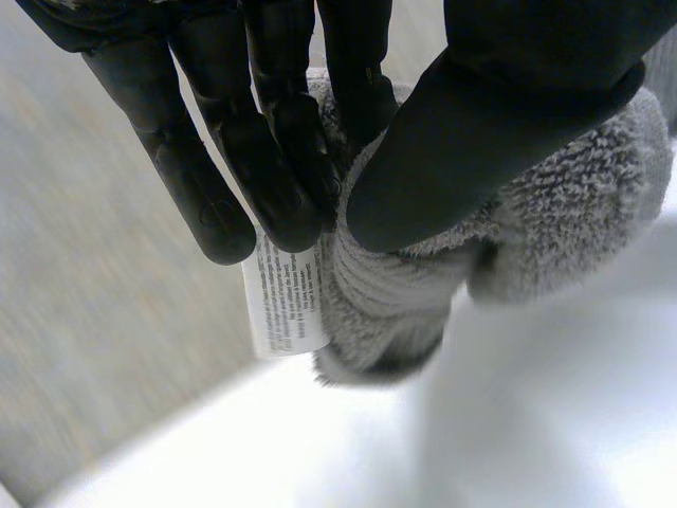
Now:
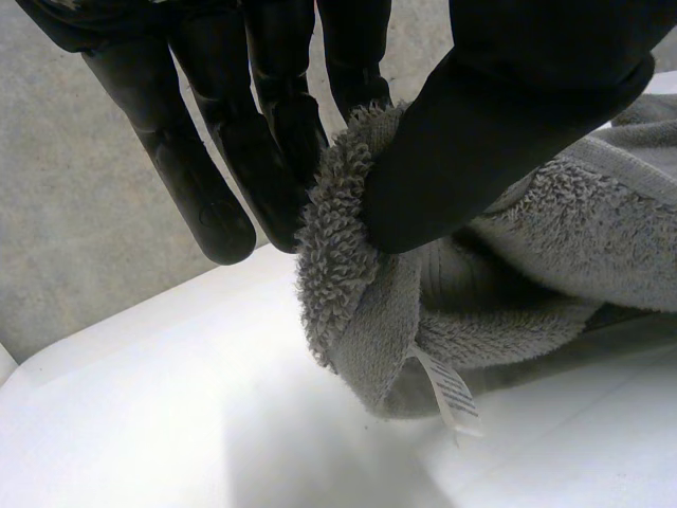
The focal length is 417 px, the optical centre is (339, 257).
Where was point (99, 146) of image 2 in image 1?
[111, 261]
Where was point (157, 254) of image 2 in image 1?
[178, 370]
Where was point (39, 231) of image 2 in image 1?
[50, 360]
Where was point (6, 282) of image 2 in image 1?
[15, 420]
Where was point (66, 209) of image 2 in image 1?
[78, 332]
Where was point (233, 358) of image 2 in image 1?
out of view
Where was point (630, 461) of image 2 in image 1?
out of view
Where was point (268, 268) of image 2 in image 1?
[301, 383]
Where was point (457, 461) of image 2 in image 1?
out of view
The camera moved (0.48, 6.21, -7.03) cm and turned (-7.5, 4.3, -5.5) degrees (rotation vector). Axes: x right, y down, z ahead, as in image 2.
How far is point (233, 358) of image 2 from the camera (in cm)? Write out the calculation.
Match in image 1: out of view, so can't triangulate
Depth by eye ≈ 37.6 cm
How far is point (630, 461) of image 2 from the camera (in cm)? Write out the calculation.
Match in image 1: out of view, so can't triangulate
Depth by eye ≈ 17.0 cm
